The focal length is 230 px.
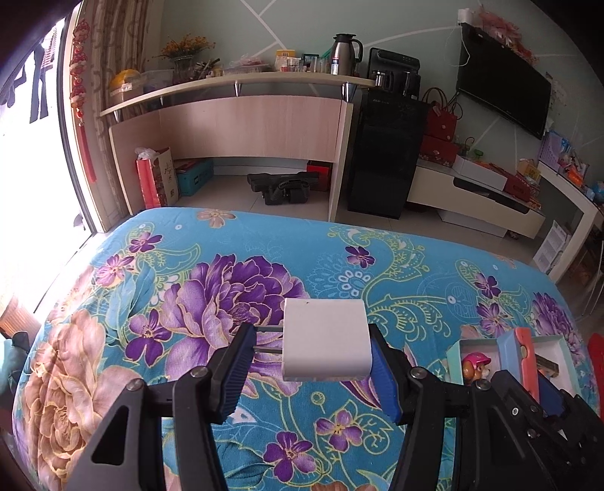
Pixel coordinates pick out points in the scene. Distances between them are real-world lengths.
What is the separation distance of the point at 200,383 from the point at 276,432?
0.153 m

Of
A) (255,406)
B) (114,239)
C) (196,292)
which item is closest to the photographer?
(255,406)

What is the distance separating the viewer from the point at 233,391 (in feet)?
0.243

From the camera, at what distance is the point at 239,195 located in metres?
1.347

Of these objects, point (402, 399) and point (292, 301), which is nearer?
point (402, 399)

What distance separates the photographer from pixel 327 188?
1389 mm

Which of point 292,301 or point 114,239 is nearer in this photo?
point 292,301

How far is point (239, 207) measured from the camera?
1.242m

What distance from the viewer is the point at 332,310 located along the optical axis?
11.2 cm

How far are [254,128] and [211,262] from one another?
1201mm

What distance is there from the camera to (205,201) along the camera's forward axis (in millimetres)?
1286

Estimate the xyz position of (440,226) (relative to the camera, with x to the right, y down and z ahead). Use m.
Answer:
(0.869, -0.261, 1.313)

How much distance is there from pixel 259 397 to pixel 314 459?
0.081 meters

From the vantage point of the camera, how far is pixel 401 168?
1.094 m

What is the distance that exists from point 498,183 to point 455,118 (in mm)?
517

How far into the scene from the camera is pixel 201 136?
4.004 feet

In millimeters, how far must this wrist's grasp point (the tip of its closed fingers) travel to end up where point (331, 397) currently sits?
121

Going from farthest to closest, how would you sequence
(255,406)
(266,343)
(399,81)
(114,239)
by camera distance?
(399,81) → (114,239) → (266,343) → (255,406)

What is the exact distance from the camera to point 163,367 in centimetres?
20.0

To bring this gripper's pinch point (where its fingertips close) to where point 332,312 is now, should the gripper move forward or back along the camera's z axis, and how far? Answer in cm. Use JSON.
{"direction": "back", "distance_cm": 1.9}

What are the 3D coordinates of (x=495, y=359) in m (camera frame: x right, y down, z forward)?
(0.260, 0.129, 0.221)

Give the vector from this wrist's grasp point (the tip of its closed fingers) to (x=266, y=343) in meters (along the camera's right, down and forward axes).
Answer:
(-0.044, 0.050, 0.112)

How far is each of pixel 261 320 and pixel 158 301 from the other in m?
0.144

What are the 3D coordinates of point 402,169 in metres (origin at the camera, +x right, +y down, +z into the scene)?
(0.520, -0.524, 1.097)

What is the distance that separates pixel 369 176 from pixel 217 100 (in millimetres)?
1020

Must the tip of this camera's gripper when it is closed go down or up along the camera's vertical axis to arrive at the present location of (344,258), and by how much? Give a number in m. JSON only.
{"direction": "up", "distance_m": 0.046}

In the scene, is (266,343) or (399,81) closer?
(266,343)
